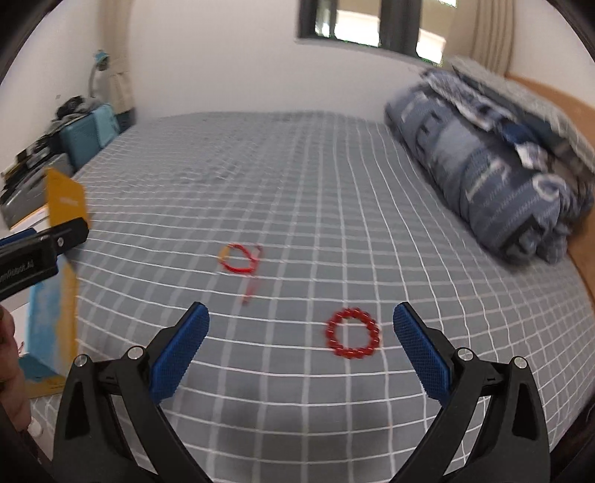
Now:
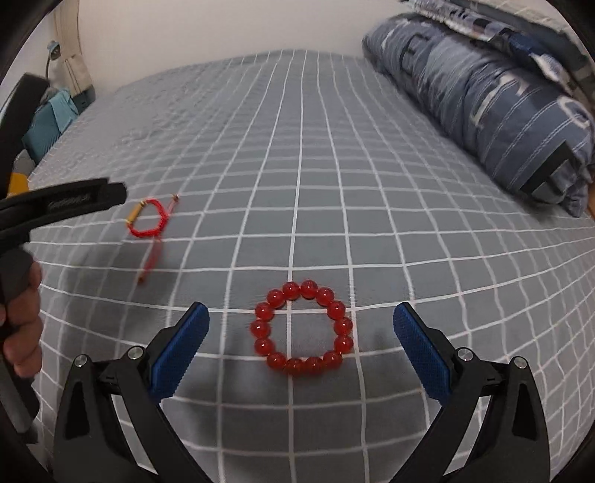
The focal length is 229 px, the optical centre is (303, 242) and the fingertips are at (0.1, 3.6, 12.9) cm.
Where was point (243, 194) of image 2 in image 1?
[308, 251]
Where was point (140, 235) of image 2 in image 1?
[234, 271]
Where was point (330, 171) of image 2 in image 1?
[363, 238]
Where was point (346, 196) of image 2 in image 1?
[375, 258]
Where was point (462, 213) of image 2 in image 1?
[447, 270]
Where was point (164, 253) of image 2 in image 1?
[260, 285]
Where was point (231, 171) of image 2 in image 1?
[296, 231]
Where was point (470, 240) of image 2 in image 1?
[451, 288]
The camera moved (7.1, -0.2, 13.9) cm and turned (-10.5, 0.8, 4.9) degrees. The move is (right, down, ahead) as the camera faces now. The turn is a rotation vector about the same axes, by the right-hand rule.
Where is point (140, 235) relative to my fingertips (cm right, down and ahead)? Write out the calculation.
Same point in image 1: (234, 271)
Lens distortion: too large to triangulate
Depth ≈ 20.7 cm
Right of the camera ≈ -18.1 cm
Down from the camera ≈ -0.7 cm
From the fingertips = (right, down, depth) - fingertips = (-18.1, -0.7, 20.7) - (0.1, 3.6, 12.9) = (-18.2, -4.3, 7.8) cm
Between the fingers? no
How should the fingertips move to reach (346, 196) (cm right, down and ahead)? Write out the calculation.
Same point in image 1: (375, 258)
Lens distortion: too large to triangulate
Depth ≈ 25.2 cm
Right of the camera ≈ 4.8 cm
Down from the camera ≈ -5.2 cm
From the fingertips = (right, down, depth) - fingertips = (4.8, -5.2, 25.2) - (0.1, 3.6, 12.9) = (4.7, -8.8, 12.3) cm
Between the fingers? no
